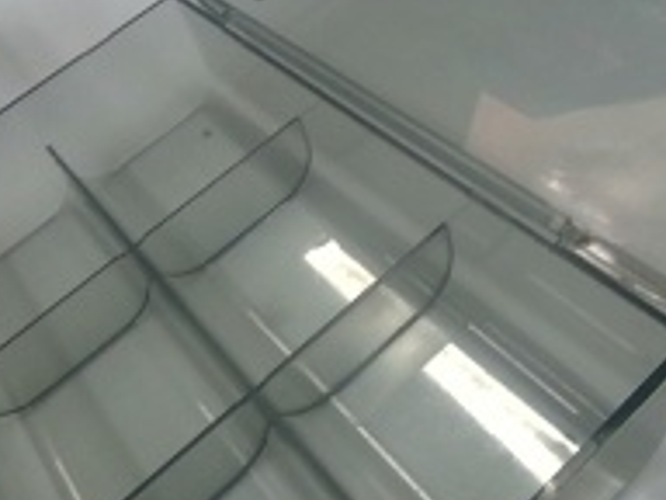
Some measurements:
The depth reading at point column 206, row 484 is 7.2 in.
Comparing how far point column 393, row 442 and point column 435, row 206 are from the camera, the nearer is point column 393, row 442.
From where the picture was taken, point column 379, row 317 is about 7.8 in away.
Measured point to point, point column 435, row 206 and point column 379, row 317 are 1.5 in apart.
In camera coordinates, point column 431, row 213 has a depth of 8.4 in.
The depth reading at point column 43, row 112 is 8.9 in.
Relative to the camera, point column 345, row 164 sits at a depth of 9.1 in.
